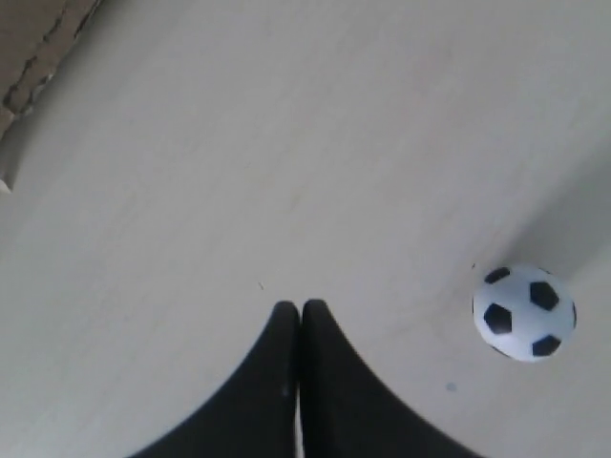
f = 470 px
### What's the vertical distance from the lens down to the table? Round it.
about 20 cm

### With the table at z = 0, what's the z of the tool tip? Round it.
about 8 cm

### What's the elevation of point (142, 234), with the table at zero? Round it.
about 0 cm

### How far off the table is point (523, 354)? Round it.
about 3 cm

